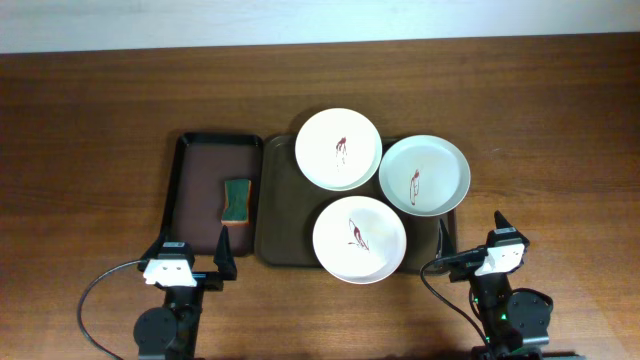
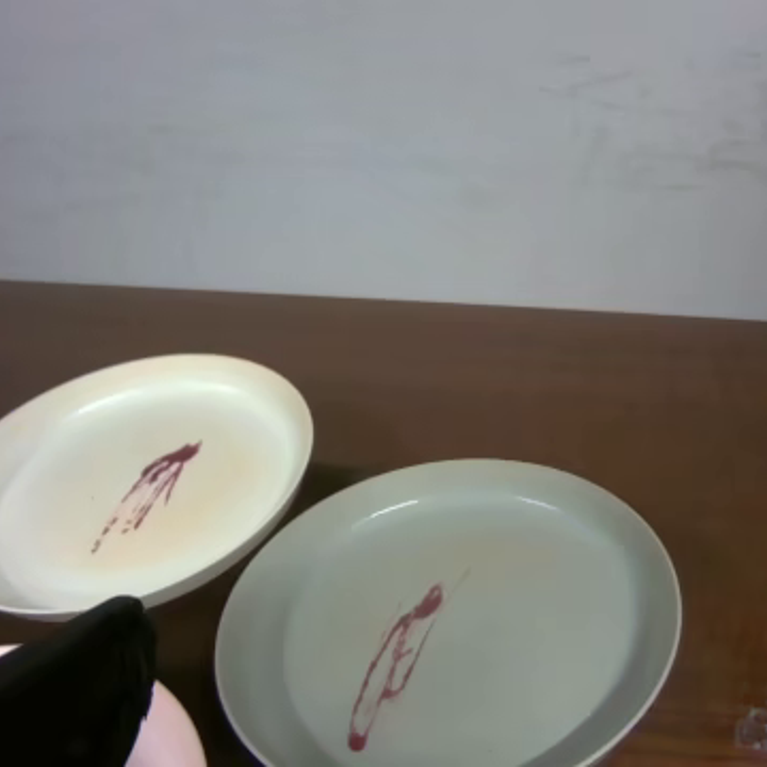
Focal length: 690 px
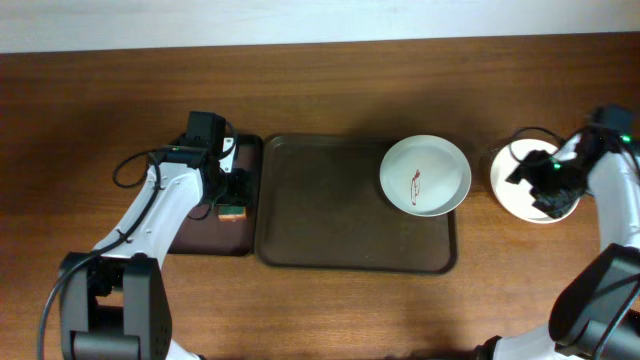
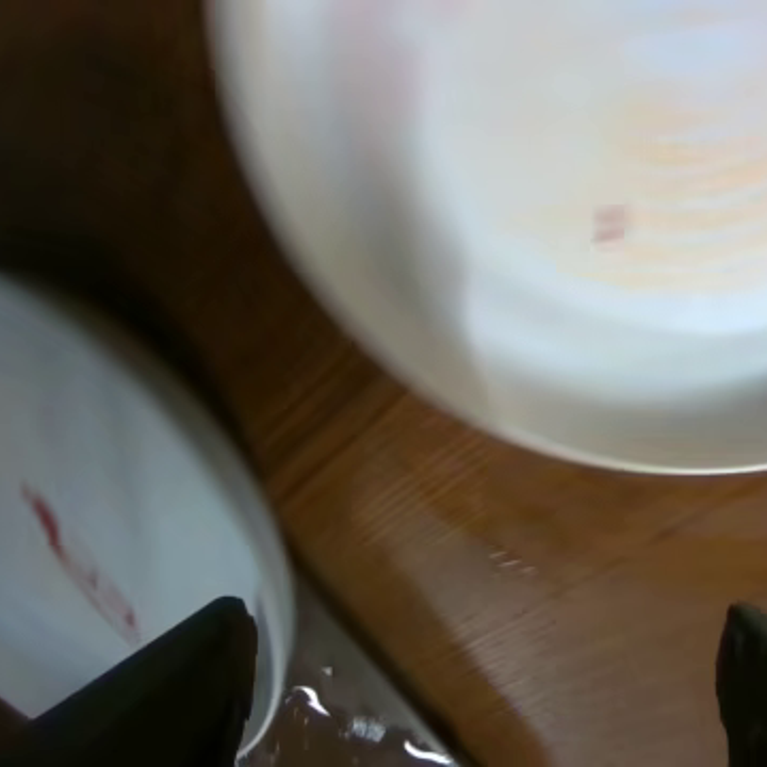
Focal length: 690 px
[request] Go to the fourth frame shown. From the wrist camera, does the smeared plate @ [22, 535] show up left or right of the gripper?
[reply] I'd say left.
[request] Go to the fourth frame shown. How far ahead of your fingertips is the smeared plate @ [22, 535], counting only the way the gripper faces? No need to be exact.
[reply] 12 centimetres in the pointing direction.
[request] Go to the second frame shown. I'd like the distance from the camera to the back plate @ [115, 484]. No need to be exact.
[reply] Roughly 37 centimetres.
